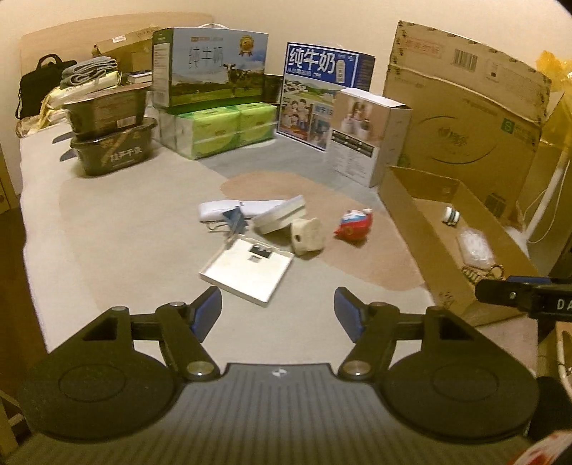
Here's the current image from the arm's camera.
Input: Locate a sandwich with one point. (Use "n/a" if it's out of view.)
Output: n/a
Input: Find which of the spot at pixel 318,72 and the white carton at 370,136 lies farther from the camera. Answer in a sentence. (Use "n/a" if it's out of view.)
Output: The spot at pixel 318,72 lies farther out.
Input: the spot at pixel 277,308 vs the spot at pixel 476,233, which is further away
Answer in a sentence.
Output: The spot at pixel 476,233 is farther.
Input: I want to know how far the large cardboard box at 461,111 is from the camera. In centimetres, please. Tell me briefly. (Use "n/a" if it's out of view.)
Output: Approximately 44.2 cm.
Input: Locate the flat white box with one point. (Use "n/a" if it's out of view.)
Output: 248,268
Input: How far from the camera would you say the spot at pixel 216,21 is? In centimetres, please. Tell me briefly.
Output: Around 145.9 cm.
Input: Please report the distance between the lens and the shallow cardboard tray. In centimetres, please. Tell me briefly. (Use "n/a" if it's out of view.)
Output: 41.3 cm.
